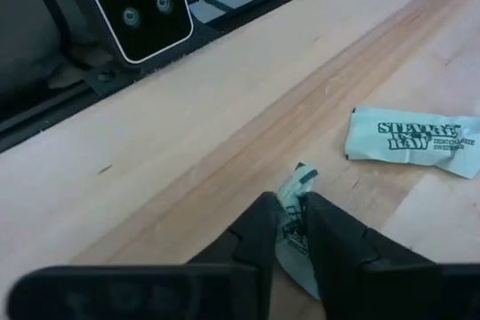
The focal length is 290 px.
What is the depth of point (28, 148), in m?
0.130
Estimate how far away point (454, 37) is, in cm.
17.8
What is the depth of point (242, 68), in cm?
16.2
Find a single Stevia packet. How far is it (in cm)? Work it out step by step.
Position in the image: (296, 221)
Endpoints: (295, 167), (297, 283)
Apparent size = √((297 - 295)² + (283 - 167)²) = 116 px
True size ≈ 4.5 cm
Depth = focal length × true size / apparent size = 290 × 4.5 / 116 = 11.2 cm
